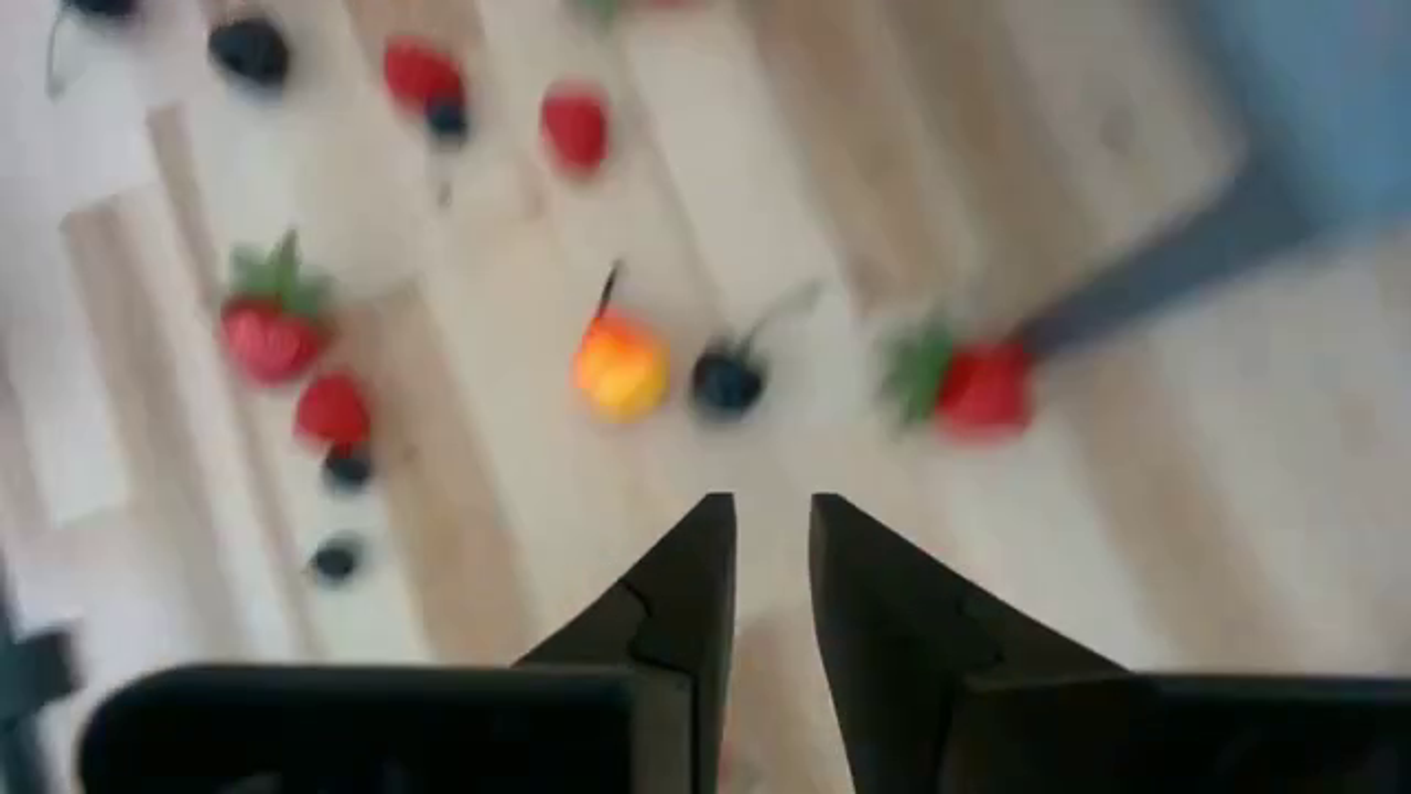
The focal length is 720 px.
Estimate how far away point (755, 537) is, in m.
0.236
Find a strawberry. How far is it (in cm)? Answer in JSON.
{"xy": [331, 415], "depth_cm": 23.7}
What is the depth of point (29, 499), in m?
0.260
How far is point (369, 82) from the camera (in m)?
0.264
